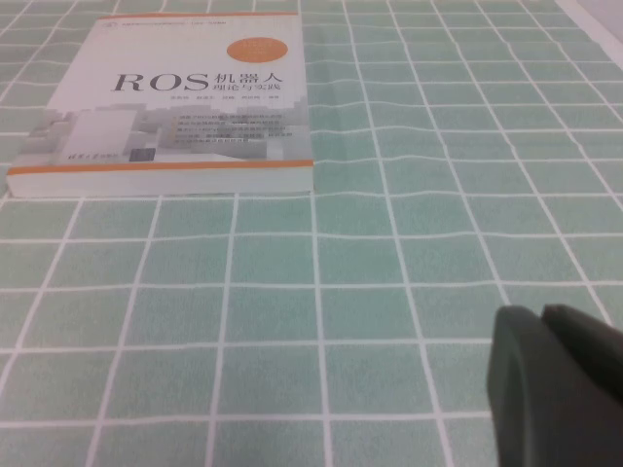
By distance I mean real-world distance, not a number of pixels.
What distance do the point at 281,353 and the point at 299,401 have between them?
0.03m

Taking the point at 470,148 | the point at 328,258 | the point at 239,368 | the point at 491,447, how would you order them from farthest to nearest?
the point at 470,148 → the point at 328,258 → the point at 239,368 → the point at 491,447

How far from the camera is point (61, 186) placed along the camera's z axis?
36.9 cm

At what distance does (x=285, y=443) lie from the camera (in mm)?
244

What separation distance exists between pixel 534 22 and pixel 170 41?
364mm

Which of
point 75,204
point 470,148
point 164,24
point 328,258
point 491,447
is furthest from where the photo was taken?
point 164,24

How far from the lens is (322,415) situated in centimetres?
25.3

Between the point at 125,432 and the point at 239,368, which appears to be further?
the point at 239,368

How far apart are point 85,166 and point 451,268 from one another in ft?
0.76

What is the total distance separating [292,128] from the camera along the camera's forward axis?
405mm

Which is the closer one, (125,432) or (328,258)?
(125,432)

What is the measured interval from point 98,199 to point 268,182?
10.7 centimetres

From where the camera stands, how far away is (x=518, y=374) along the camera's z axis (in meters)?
0.10

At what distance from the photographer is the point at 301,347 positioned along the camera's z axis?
28.1 centimetres

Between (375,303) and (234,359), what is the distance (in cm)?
7.8

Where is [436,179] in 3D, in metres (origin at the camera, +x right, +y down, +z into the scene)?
(0.088, -0.040, 0.389)

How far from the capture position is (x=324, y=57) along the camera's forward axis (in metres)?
0.53

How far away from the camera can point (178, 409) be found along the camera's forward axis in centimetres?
25.6

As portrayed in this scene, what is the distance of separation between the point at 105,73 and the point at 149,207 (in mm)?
163

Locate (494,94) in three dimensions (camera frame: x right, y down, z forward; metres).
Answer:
(0.155, -0.119, 0.482)

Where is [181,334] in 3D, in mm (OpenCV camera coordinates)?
(-60, 46, 288)

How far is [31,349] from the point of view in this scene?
281 millimetres

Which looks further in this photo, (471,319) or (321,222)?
(321,222)
